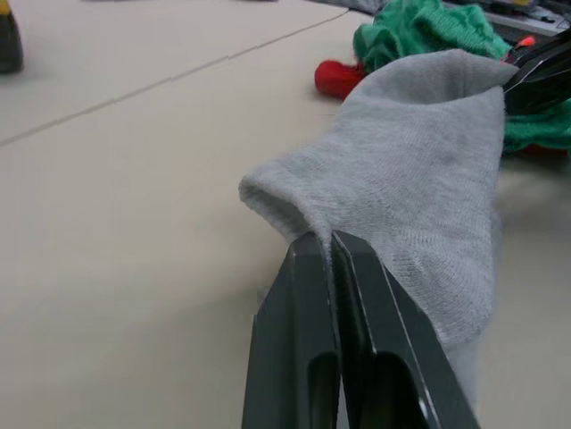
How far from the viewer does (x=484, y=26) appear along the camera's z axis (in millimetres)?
286

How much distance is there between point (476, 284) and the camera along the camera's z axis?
103mm

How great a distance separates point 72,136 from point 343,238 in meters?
0.21

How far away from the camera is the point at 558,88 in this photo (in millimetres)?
189

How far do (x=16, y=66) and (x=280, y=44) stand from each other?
0.892 ft

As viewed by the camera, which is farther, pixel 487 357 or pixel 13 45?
pixel 13 45

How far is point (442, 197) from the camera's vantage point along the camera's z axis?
0.13 meters

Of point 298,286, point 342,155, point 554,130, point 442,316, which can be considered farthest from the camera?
point 554,130

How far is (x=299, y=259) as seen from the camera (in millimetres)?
73

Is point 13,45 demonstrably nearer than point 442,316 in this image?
No

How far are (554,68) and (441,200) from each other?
0.415 ft

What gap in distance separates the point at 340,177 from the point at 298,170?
1.5cm

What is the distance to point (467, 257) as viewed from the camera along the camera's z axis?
0.365ft

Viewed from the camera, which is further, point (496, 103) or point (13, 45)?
point (13, 45)

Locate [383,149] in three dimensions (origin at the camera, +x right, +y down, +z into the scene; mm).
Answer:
(40, -25, 140)

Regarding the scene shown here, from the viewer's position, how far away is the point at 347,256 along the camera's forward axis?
0.248 ft

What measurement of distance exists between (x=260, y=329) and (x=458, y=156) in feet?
0.40

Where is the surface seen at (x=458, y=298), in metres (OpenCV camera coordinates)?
(0.050, 0.024, 0.100)

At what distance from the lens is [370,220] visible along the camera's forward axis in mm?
113

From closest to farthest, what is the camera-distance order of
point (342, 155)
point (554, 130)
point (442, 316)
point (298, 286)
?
1. point (298, 286)
2. point (442, 316)
3. point (342, 155)
4. point (554, 130)

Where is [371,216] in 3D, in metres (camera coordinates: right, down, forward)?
(0.029, 0.001, 0.114)

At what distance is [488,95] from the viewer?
173 mm

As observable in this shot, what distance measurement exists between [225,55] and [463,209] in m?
0.32
